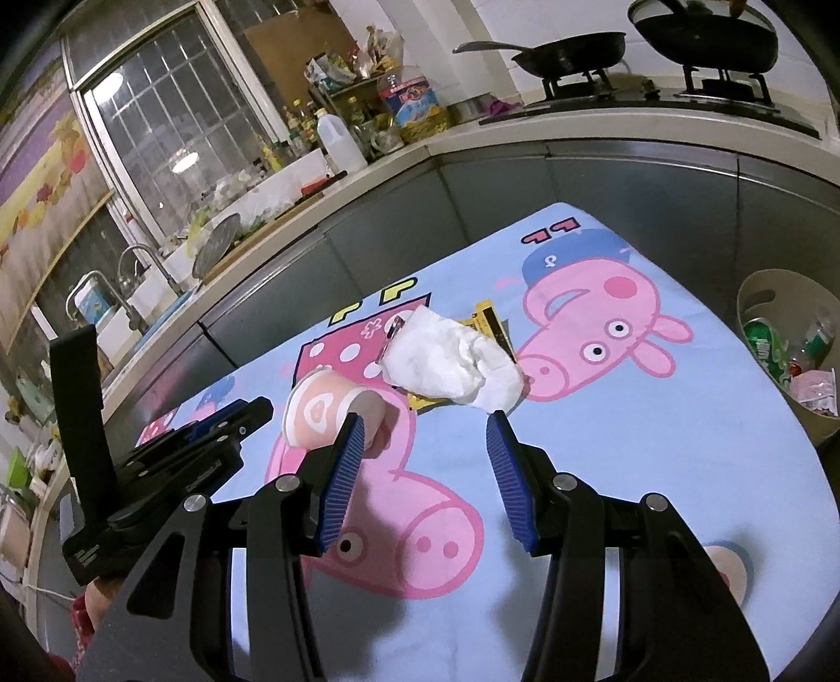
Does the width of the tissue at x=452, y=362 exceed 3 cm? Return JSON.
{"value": true}

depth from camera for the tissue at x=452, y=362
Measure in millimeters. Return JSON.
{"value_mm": 266}

